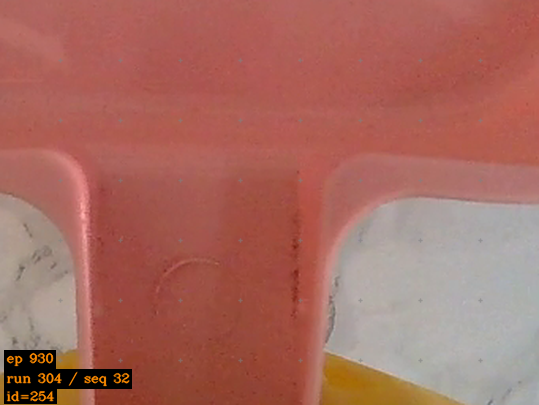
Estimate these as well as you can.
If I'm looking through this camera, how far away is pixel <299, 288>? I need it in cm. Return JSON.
{"value_cm": 6.5}
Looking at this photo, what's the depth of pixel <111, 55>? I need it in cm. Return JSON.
{"value_cm": 8.9}
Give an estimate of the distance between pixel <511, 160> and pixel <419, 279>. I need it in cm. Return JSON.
{"value_cm": 6.8}
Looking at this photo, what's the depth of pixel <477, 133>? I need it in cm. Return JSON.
{"value_cm": 8.8}
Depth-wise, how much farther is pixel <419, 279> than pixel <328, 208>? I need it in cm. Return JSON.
{"value_cm": 7.2}
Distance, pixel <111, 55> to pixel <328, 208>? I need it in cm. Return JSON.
{"value_cm": 4.6}
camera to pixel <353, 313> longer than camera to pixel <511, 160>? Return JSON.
{"value": true}
